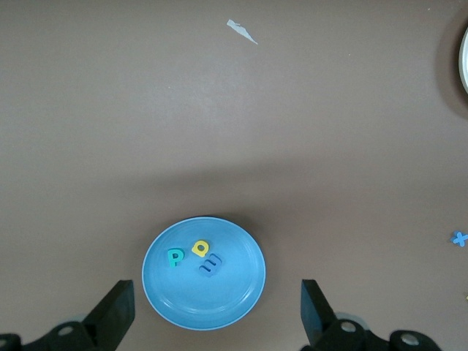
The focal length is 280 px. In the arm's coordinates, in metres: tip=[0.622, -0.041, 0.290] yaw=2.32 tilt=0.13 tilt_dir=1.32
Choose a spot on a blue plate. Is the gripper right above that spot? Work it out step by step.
Blue plate: at (205, 292)
Going straight down, the gripper lands at: (216, 181)
Offset right in the picture ≈ -0.024 m
Offset up in the picture ≈ -0.189 m
Picture right, in the arm's axes = (cos(yaw), sin(yaw)) = (cos(2.32), sin(2.32)) = (-0.681, 0.732)
Picture up, in the arm's axes = (-sin(yaw), cos(yaw)) = (-0.732, -0.681)
Move = offset right × picture right + offset up × picture up = -0.024 × (-0.681, 0.732) + (-0.189) × (-0.732, -0.681) = (0.155, 0.111) m
Target = tip + move = (0.622, -0.041) + (0.155, 0.111) = (0.777, 0.070) m
Length of the move = √(0.155² + 0.111²) = 0.191 m
Lined up (within 0.02 m)? 0.191 ≥ 0.02, so no
